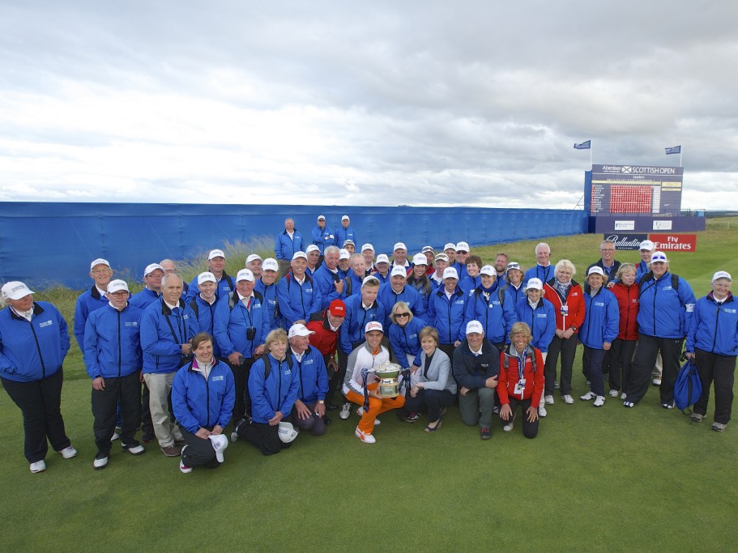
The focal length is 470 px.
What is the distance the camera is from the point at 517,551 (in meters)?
3.42

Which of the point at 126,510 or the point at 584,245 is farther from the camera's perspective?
the point at 584,245

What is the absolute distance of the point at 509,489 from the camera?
4.19m

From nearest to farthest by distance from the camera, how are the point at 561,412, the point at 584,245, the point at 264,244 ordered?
the point at 561,412 → the point at 264,244 → the point at 584,245

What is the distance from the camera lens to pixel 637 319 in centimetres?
607

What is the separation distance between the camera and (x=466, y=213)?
28.0 m

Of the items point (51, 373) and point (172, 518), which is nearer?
point (172, 518)

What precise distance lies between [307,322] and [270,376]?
1345mm

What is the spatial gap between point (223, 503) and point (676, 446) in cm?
463

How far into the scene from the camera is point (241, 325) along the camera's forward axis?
18.0ft

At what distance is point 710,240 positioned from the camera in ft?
109

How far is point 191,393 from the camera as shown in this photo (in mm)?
4769

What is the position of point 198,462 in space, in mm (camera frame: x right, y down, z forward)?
(-1689, 1851, 4628)

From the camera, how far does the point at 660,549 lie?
341 centimetres

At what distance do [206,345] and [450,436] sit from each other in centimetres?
288

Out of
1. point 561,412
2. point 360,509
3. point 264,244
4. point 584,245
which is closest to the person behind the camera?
point 360,509

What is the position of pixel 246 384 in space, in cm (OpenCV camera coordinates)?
(-153, 136, 584)

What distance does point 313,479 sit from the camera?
176 inches

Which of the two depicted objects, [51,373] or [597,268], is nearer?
[51,373]

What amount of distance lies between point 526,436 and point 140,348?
4365 mm

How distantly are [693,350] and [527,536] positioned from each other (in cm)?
361

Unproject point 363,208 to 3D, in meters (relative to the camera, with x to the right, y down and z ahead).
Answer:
(-0.26, -3.12, 21.39)

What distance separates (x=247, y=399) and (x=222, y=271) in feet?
5.67
